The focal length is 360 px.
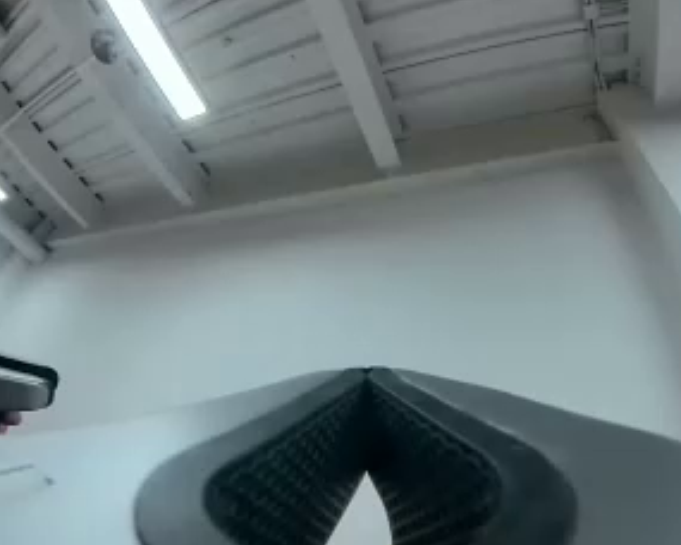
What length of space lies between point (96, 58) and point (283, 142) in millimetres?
1321

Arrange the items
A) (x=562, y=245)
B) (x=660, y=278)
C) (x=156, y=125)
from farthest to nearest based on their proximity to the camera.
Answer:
(x=156, y=125) → (x=562, y=245) → (x=660, y=278)

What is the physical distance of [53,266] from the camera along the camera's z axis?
3635 millimetres

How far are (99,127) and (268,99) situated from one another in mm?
1662

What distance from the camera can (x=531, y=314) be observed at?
1359 mm

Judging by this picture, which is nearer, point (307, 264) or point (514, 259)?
point (514, 259)

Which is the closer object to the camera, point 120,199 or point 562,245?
point 562,245

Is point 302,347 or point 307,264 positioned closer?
point 302,347

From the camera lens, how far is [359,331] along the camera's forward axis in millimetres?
1678

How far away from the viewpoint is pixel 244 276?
86.94 inches

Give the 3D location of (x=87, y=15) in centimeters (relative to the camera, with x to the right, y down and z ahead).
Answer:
(-157.8, -143.9, 159.3)

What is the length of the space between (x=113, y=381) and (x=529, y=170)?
2845 mm

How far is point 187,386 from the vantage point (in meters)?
1.93

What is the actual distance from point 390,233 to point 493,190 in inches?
23.70

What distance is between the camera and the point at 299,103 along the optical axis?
6.791ft

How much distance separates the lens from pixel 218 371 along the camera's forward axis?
1896mm

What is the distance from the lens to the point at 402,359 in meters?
1.51

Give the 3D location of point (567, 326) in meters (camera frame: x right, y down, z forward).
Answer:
(0.870, 0.239, 1.266)

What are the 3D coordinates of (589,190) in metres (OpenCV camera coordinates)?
(1.230, -0.367, 1.513)

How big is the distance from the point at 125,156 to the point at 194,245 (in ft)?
3.62

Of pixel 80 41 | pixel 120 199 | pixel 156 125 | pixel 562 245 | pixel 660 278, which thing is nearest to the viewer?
pixel 660 278

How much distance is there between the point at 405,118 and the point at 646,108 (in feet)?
4.51

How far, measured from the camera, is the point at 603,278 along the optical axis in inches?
50.43
